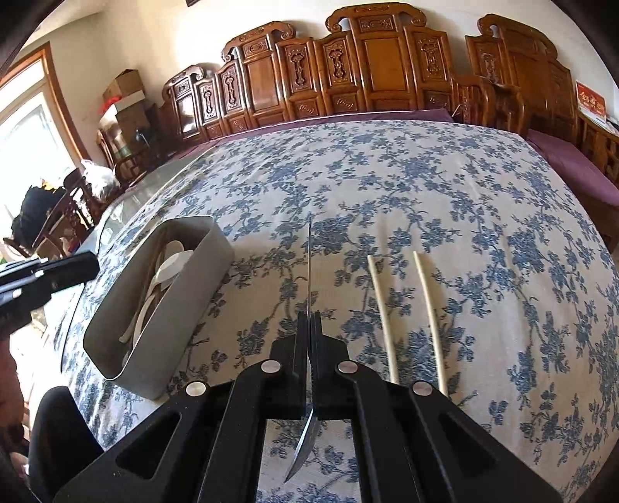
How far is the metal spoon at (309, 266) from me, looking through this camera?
24 centimetres
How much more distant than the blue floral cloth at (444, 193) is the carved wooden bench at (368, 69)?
62 centimetres
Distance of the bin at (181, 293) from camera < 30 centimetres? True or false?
true
